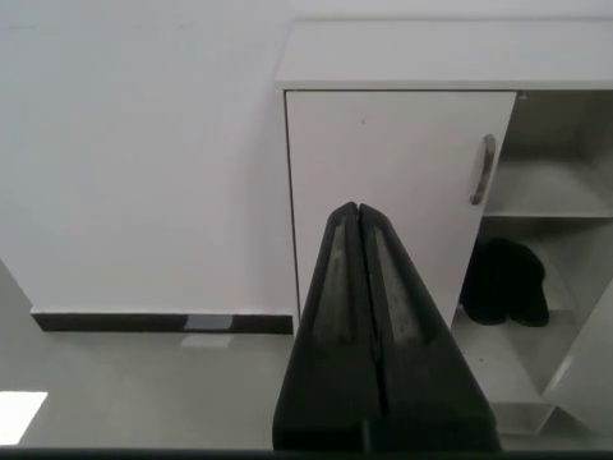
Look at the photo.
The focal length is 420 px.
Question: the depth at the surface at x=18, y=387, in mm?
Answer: 880 millimetres.

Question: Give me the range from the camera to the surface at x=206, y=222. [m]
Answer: Looks like 0.764 metres.

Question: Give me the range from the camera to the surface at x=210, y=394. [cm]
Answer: The camera is 86.2 centimetres from the surface at x=210, y=394.

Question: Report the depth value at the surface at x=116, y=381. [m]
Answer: Close to 0.887 metres.

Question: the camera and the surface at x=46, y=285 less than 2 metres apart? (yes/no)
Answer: yes

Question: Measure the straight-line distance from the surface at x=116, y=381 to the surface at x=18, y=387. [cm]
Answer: Estimated: 19.8 centimetres.

